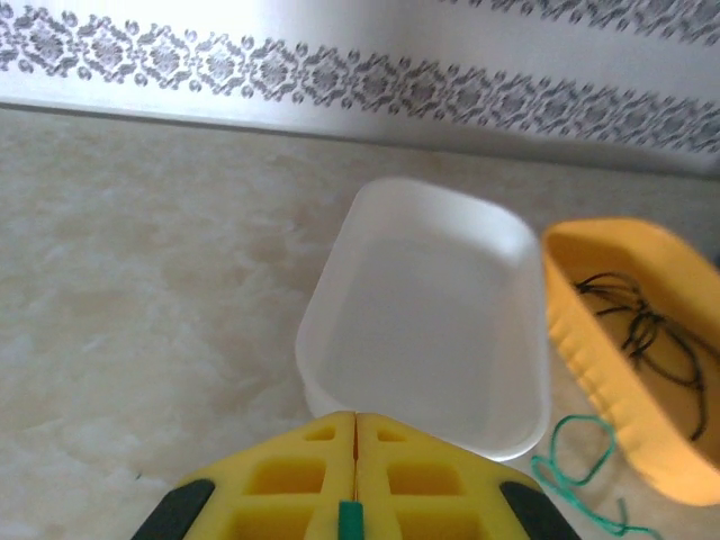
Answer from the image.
Is the surface at column 113, row 156 further back in the scene than the surface at column 486, row 307? Write 1 for yes and 0 for no.
1
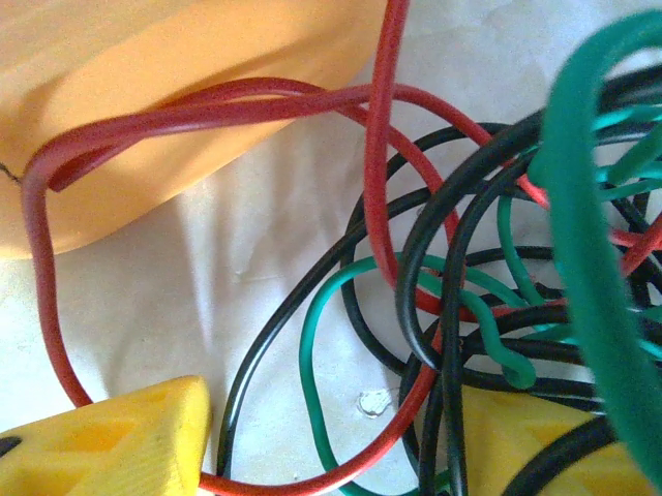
Is the surface at column 251, row 119 further back in the scene than the surface at column 278, row 156? Write 1 for yes and 0 for no.
0
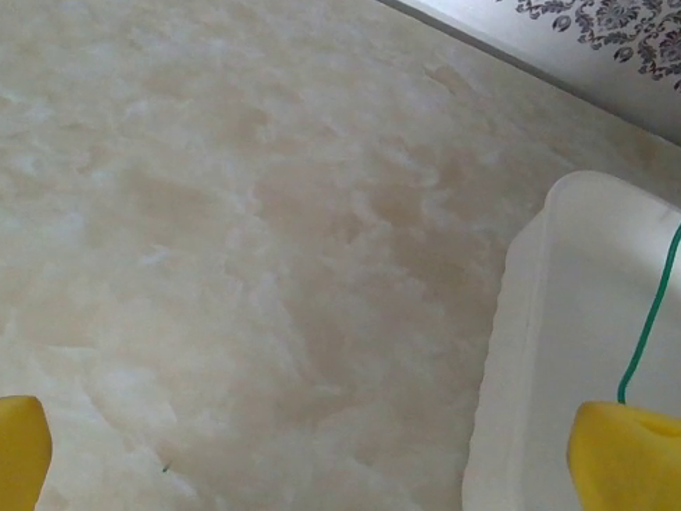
Is the surface at column 502, row 95 further back in the scene than the surface at column 134, row 288? Write 1 for yes and 0 for no.
1
